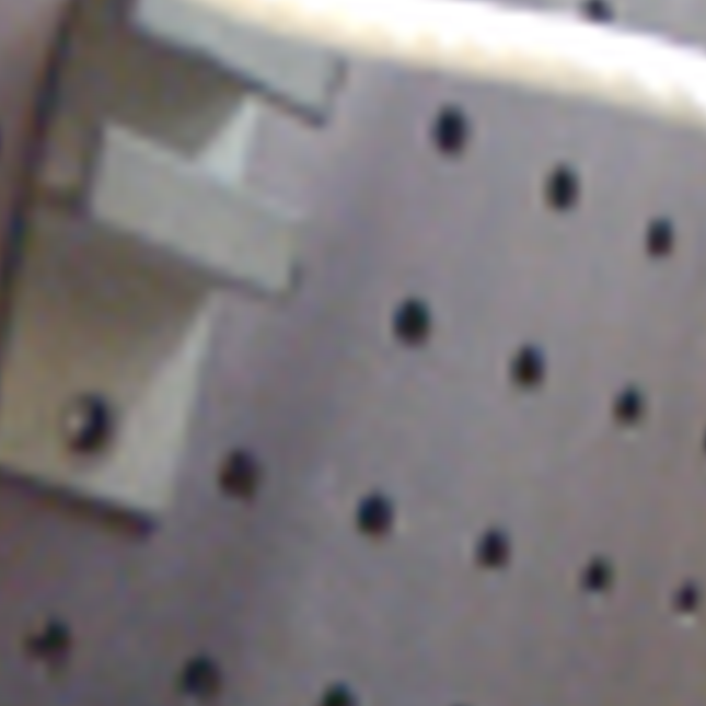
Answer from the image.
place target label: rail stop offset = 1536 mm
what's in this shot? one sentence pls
A blurry close-up of a greyish panel with rows of dark round holes and a pale bracket-like part with two ledges on the left.
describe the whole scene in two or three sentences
A grey, slightly purple surface with a regular grid of dark holes fills most of the frame. On the left is a pale beige part with two projecting ledges and a dark round spot near its lower end. A bright, overexposed strip runs across the top, and the whole picture is soft and low-res.
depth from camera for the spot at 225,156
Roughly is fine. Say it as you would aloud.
One hundred seventy-six millimetres.
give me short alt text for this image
Pale stepped part on perforated panel
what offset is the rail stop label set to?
The rail stop offset is set to 1536 mm.
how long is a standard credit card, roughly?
A standard credit card is about 85.6 mm long.
